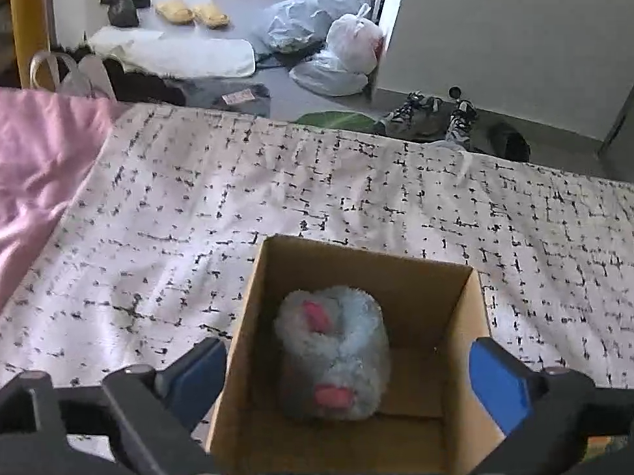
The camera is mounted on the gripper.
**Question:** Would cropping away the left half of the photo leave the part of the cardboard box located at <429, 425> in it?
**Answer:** yes

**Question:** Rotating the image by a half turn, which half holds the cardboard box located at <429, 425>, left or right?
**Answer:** left

